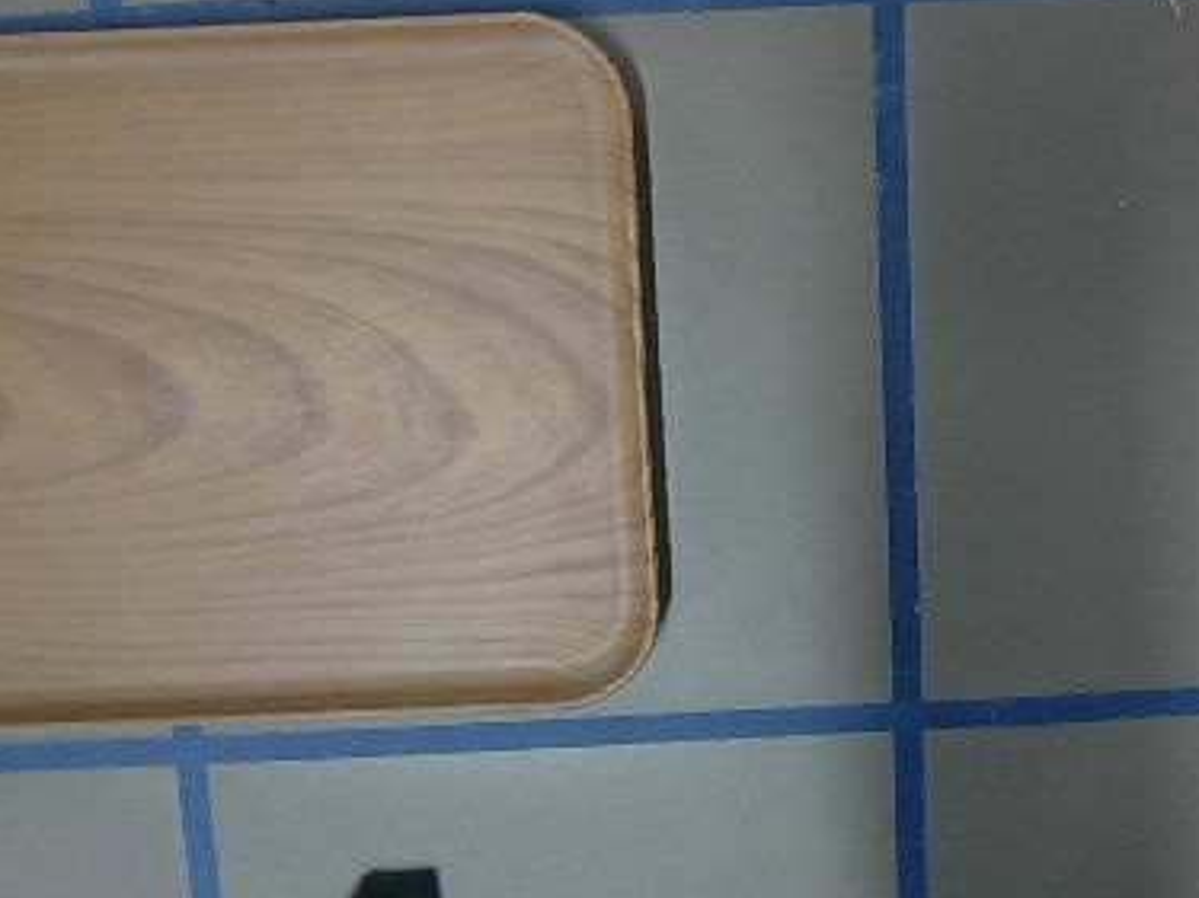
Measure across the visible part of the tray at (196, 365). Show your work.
Real size ≈ 22.6 cm
Edges: (176, 28), (201, 715)
Apparent size = sqrt((201 - 176)^2 + (715 - 28)^2) = 687 px
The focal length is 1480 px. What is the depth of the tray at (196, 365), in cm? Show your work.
Distance from the camera = focal length * real size / apparent size = 1480 * 22.6 / 687 = 48.7 cm
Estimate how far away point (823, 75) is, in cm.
46.9
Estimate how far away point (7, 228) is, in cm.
47.2
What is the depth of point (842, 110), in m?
0.471
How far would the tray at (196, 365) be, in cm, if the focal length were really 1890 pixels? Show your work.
Distance from the camera = focal length * real size / apparent size = 1890 * 22.6 / 687 = 62.2 cm
